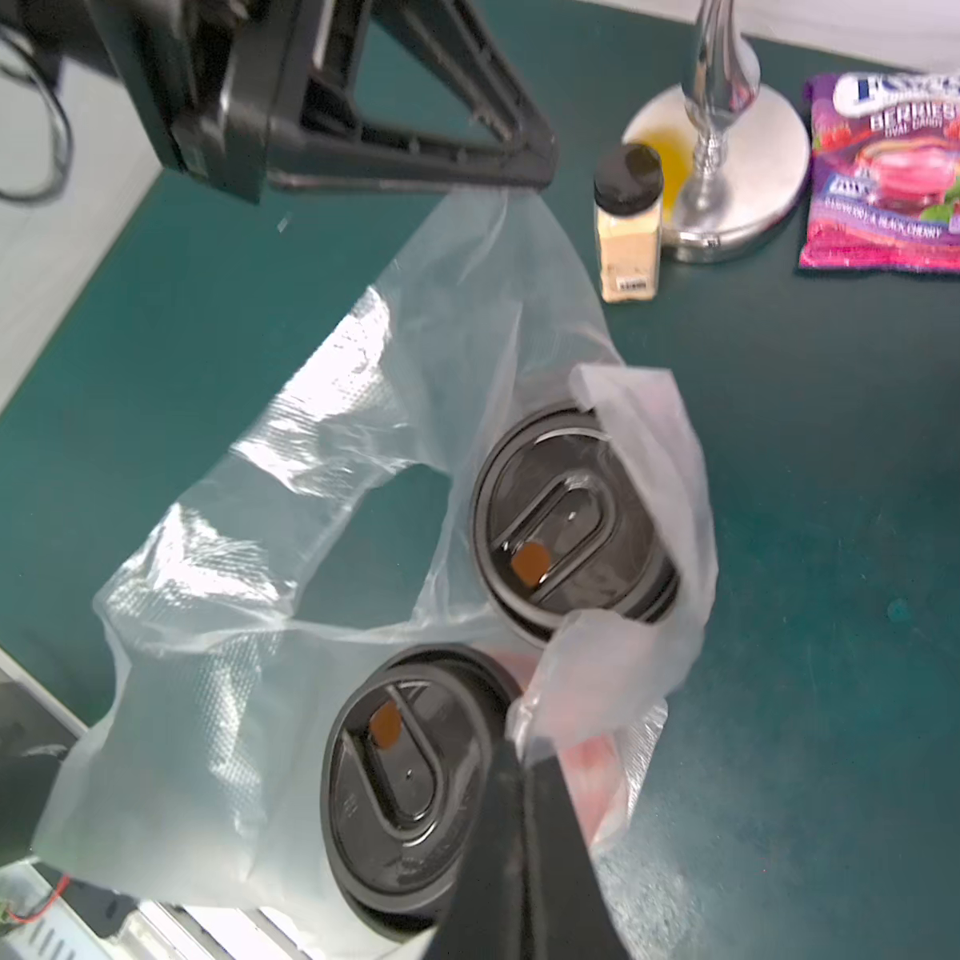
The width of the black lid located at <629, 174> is 0.04 m.
